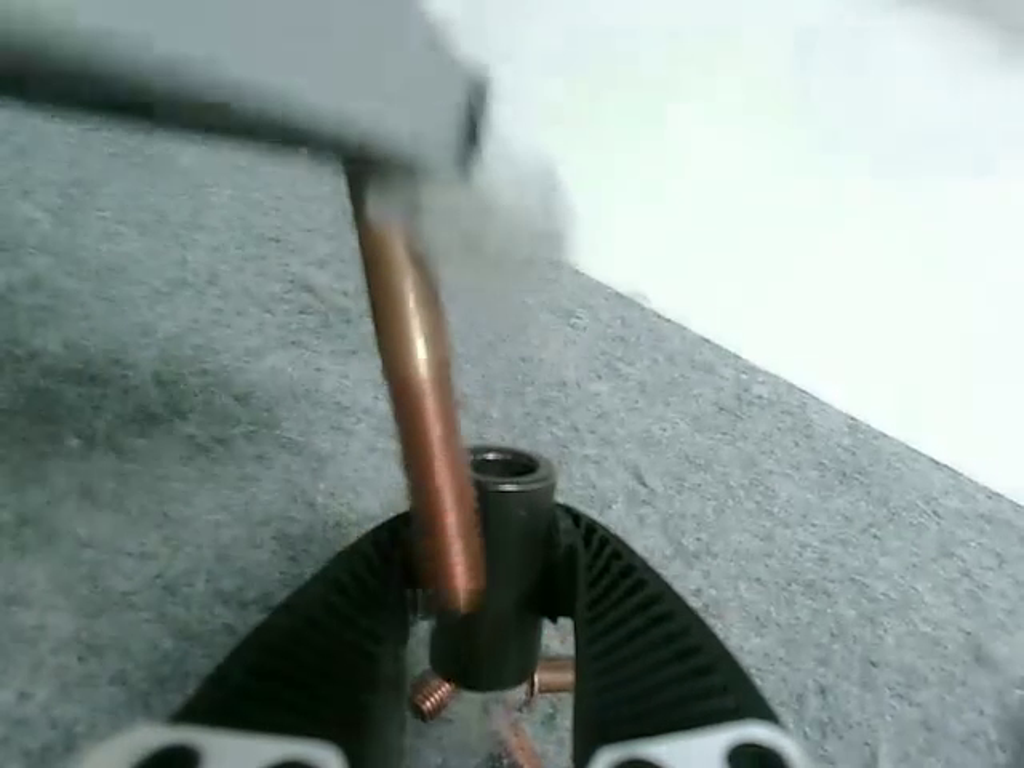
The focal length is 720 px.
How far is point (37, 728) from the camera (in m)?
0.17
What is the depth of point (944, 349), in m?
0.41
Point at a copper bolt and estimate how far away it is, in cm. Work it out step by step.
Location: (407, 308)
Endpoints: (390, 218), (463, 612)
Size in pixels = sqrt((463 - 390)^2 + (612 - 218)^2) = 401 px
True size ≈ 6.1 cm
Distance = focal length * true size / size in pixels = 720 * 6.1 / 401 = 11.0 cm
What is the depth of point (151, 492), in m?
0.24
